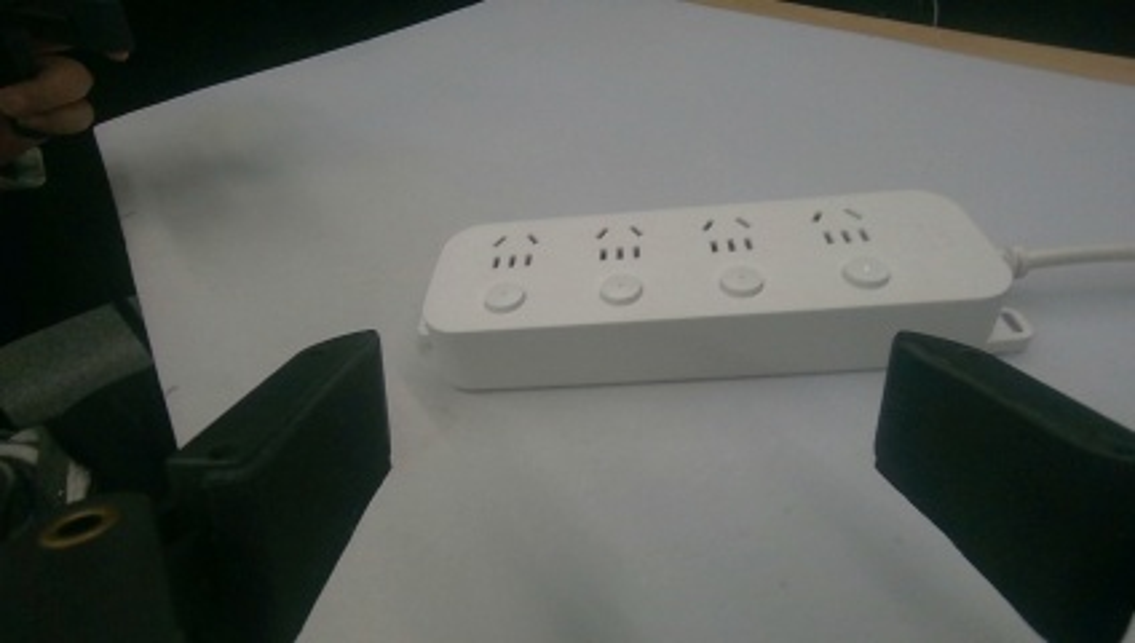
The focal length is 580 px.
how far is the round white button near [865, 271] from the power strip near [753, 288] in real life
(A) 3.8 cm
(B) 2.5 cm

A

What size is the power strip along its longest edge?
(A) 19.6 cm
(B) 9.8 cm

A

